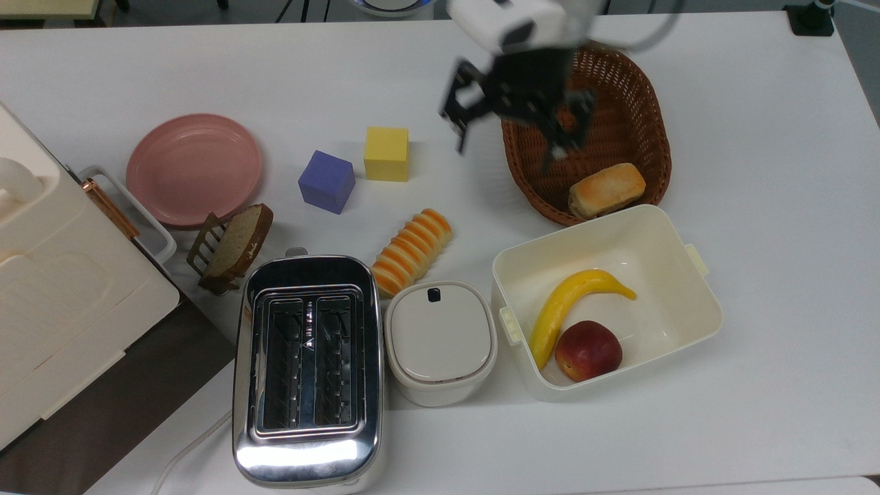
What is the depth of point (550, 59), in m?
0.533
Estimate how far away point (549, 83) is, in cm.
55.5
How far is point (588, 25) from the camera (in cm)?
51.5
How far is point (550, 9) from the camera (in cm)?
48.4
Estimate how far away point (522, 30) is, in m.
0.489
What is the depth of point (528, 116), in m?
0.610
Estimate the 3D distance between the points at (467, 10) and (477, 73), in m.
0.108
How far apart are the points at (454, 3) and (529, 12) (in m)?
0.063
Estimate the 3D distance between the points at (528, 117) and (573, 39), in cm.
10.8
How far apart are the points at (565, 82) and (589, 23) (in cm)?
6.8
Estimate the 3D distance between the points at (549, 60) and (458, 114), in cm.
12.7
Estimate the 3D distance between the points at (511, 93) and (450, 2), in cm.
12.0
